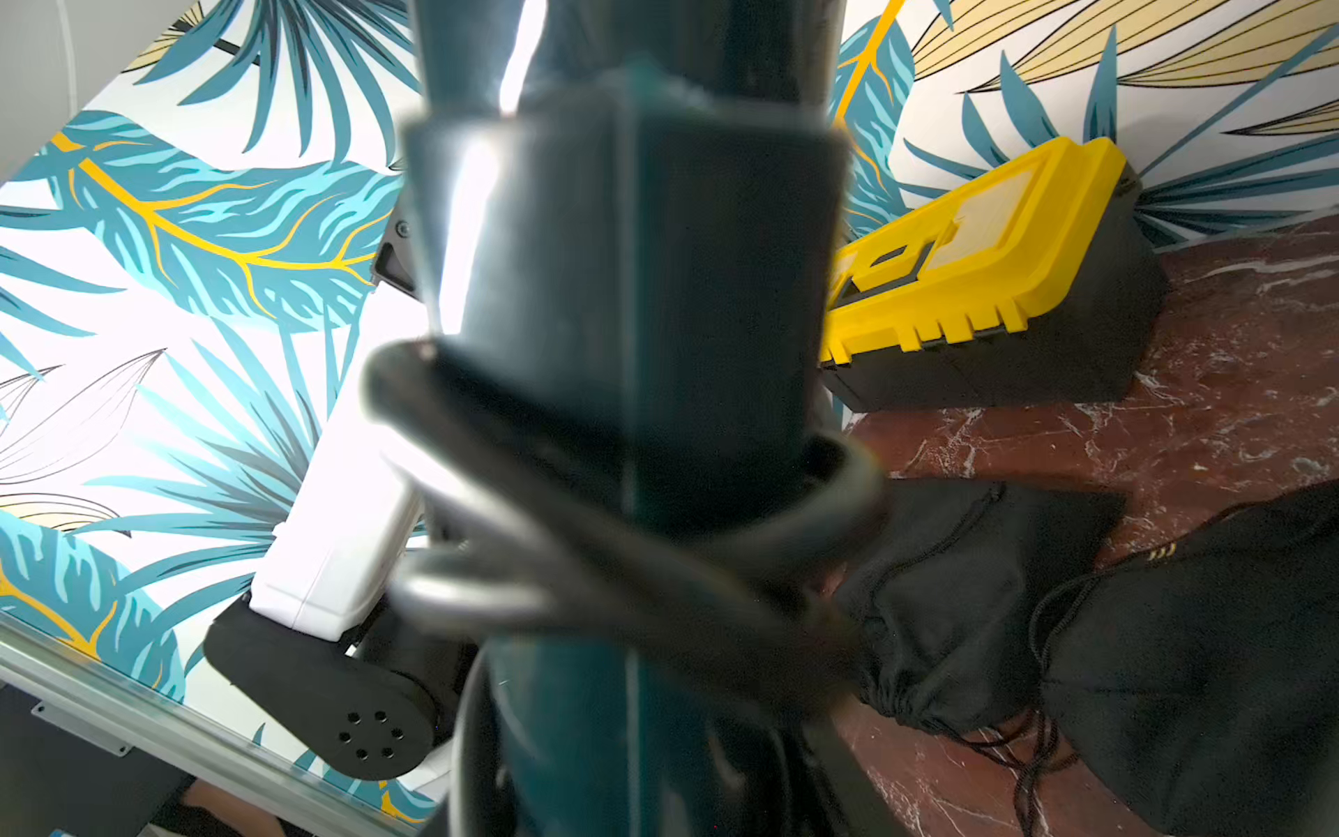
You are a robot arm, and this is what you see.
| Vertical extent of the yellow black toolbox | 18.1 cm |
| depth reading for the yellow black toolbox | 36.7 cm |
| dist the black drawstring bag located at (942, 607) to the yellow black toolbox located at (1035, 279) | 24.8 cm |
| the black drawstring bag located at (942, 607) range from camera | 35.3 cm |
